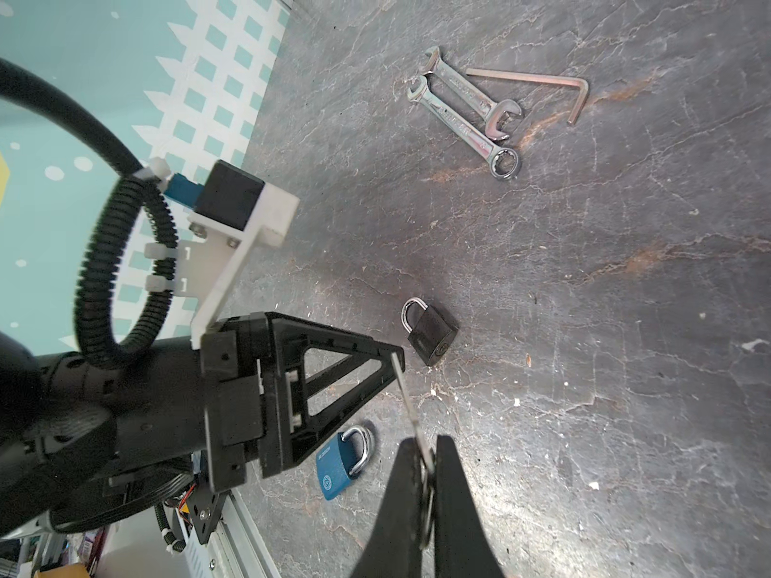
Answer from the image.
The padlock near 431,335 measures 3.1cm across.
From where the picture was taken, the padlock near 431,335 is about 23.5cm away.
